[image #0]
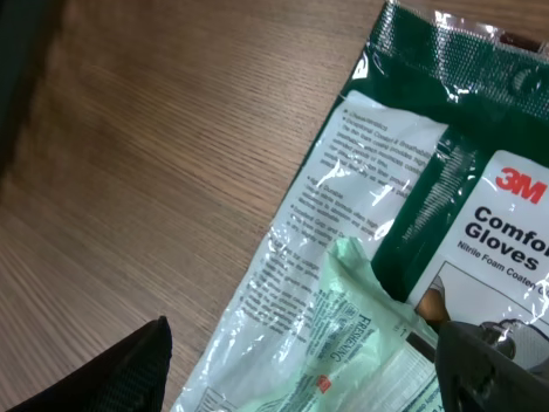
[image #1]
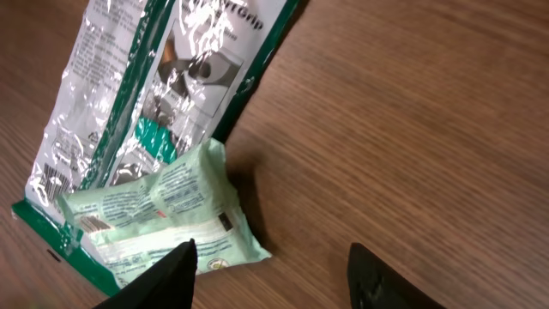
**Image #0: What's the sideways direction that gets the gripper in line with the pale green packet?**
Right.

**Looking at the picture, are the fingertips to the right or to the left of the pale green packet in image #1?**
Right.

